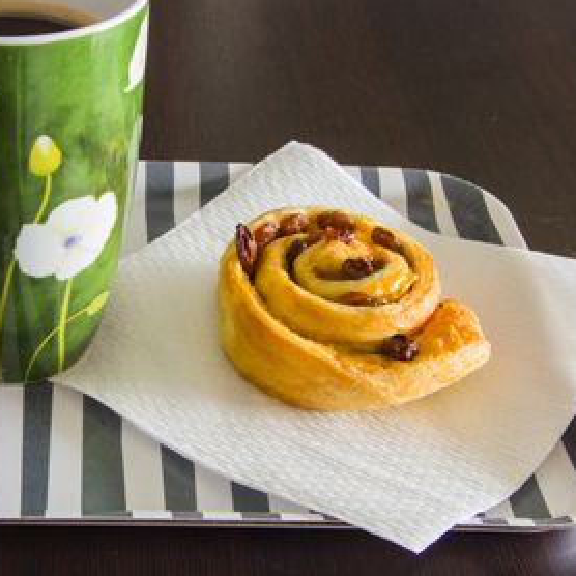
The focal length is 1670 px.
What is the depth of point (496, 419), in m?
0.52
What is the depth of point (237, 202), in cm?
62.0
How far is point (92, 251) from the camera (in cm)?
51.6
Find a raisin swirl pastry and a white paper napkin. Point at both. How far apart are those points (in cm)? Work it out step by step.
Raisin swirl pastry: at (340, 311), depth ≈ 52.8 cm
White paper napkin: at (363, 446), depth ≈ 51.1 cm
Difference across the image ≈ 4.1 cm
Depth difference = 52.8 - 51.1 = 1.7 cm
Total distance = √(difference across the image² + depth difference²) = √(4.1² + 1.7²) = 4.4 cm
